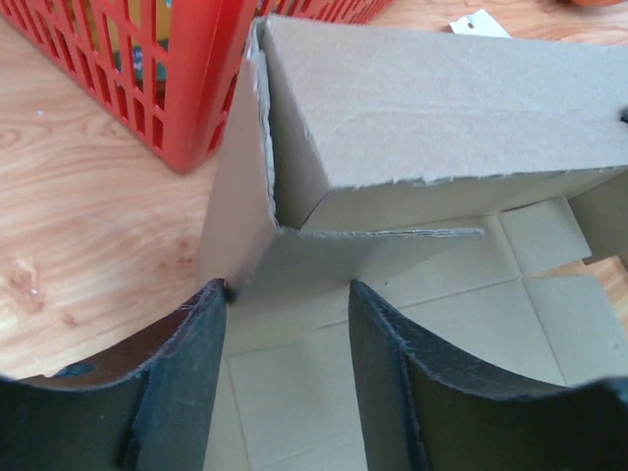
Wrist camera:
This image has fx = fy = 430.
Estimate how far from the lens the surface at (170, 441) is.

78 millimetres

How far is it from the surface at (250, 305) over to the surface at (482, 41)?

126 millimetres

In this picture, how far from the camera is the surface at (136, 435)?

60 millimetres

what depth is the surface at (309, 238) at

110 millimetres

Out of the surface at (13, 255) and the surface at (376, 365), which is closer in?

The surface at (376, 365)

